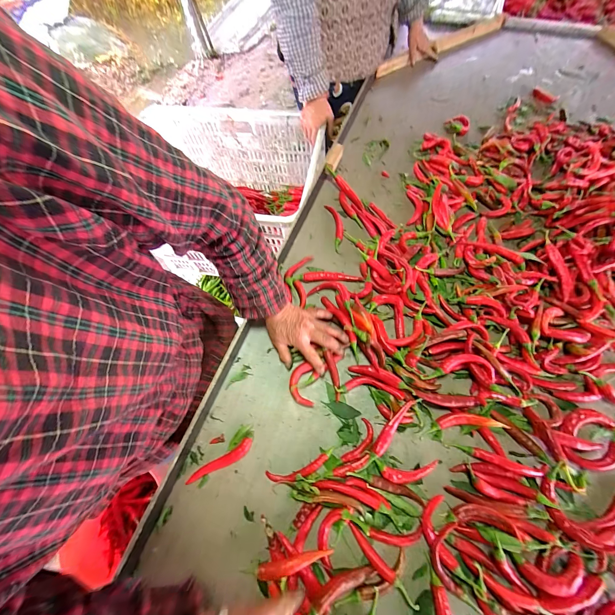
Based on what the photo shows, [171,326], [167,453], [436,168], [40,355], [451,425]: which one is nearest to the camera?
[40,355]

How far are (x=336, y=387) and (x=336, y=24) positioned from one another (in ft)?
3.058

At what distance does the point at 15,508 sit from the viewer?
184 mm

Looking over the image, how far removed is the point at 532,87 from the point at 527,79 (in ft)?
0.114

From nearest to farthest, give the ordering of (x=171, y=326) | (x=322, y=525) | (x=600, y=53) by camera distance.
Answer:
(x=171, y=326) → (x=322, y=525) → (x=600, y=53)

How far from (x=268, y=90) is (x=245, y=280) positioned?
2170 mm

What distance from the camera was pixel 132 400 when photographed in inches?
9.34

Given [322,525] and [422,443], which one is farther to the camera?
[422,443]

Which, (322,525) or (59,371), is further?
(322,525)

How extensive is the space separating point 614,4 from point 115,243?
6.797 ft

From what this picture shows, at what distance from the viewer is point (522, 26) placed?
1.087m

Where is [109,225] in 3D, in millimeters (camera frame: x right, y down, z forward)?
(-148, -61, 200)

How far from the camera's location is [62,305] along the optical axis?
0.179 meters

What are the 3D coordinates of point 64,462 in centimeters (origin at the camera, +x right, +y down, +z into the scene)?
(-19.8, 12.6, 21.7)

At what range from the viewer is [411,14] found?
0.926 meters

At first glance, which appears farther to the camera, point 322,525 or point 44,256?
point 322,525

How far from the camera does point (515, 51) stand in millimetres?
971

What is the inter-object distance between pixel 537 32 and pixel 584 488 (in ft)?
5.373

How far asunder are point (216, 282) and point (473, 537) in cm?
107.9

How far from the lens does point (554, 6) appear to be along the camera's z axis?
1166 millimetres

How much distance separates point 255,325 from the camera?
0.539 m

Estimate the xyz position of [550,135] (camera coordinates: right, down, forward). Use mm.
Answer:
(680, -481, 748)

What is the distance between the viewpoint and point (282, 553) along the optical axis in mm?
381
